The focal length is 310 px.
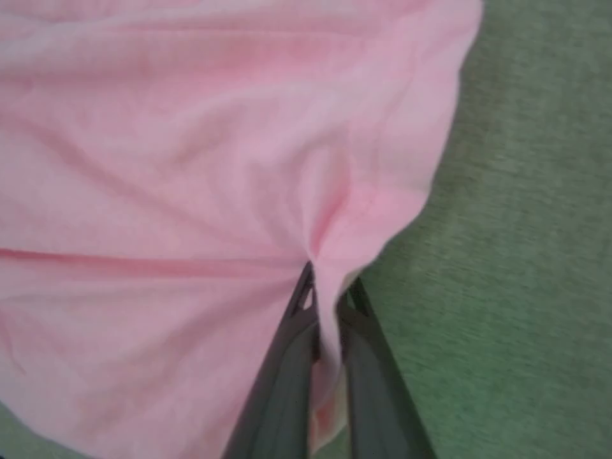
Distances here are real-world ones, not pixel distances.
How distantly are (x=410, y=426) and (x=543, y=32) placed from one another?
4.36 inches

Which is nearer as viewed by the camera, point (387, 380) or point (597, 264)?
point (387, 380)

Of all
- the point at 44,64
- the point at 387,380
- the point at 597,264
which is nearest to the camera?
the point at 387,380

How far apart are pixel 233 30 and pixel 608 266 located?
133mm

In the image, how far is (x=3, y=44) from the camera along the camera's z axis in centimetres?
11.3

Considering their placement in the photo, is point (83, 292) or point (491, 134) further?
point (83, 292)

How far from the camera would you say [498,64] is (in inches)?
3.43

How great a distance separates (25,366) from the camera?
124mm

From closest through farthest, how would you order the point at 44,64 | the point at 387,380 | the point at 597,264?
the point at 387,380 < the point at 597,264 < the point at 44,64

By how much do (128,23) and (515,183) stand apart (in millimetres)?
129

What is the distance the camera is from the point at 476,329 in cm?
9.1

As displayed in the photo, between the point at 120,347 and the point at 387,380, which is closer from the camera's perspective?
the point at 387,380

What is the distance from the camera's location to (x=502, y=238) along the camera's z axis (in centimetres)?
8.8

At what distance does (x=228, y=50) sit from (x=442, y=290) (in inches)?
3.94

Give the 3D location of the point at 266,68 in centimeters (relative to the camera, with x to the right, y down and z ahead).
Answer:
(-1.3, -5.1, 10.1)

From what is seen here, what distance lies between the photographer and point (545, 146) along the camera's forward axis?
0.085 metres

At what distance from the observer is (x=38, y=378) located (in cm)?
12.3

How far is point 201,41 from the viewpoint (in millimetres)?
100

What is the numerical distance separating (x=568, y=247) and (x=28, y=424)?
20.3cm

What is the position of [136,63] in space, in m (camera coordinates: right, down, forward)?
(-0.055, -0.054, 0.104)

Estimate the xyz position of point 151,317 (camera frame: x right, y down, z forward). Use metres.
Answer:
(-0.053, 0.030, 0.112)

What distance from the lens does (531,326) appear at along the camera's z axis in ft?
0.289

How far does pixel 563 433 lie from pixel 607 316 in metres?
0.039
